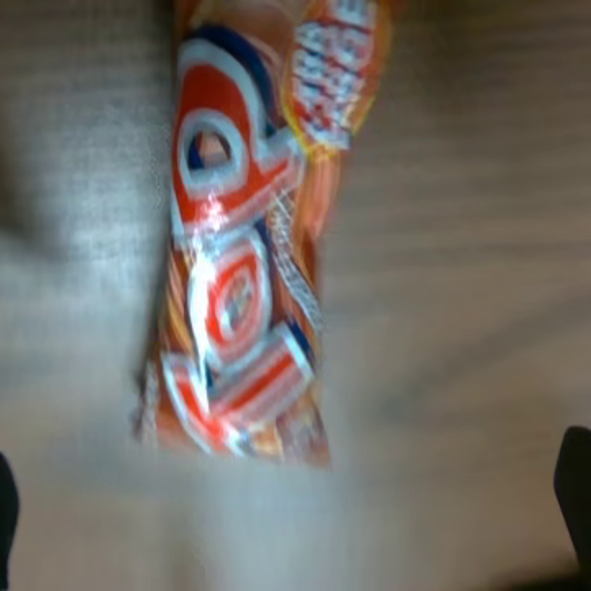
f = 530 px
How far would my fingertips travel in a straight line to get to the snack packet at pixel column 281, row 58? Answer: 74 millimetres
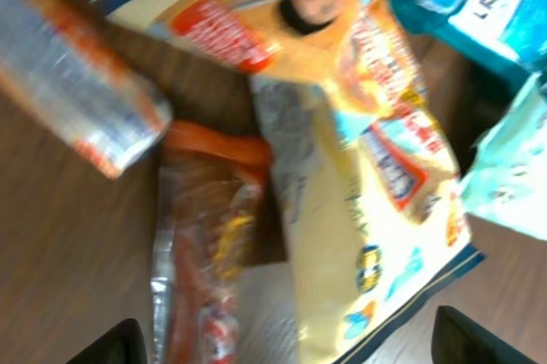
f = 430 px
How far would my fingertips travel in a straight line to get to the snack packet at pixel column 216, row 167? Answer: 122 millimetres
